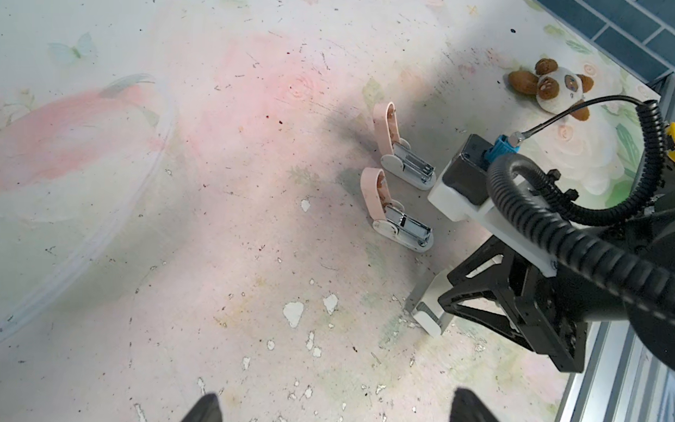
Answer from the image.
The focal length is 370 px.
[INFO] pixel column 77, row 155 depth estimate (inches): 13.4
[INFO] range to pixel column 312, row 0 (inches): 19.1
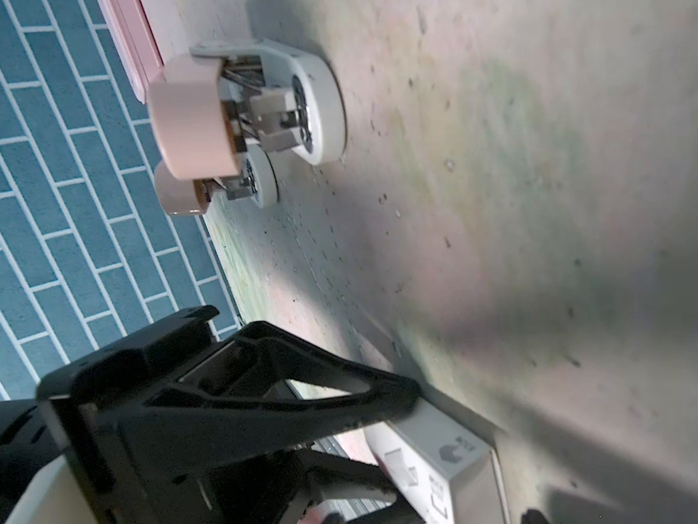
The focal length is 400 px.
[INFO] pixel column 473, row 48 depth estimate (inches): 2.7
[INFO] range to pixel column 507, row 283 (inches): 3.0
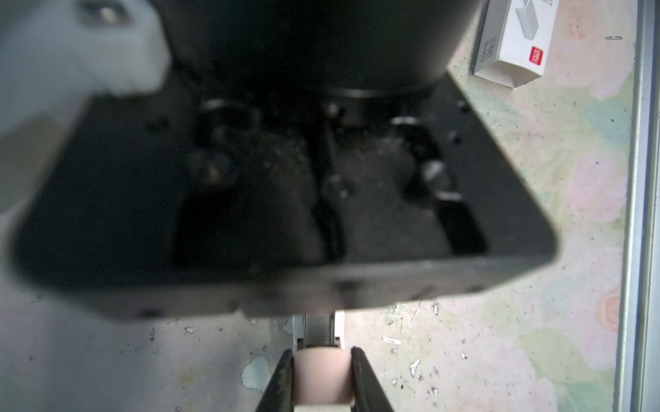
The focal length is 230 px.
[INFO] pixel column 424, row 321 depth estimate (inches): 5.8
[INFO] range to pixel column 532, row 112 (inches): 6.0
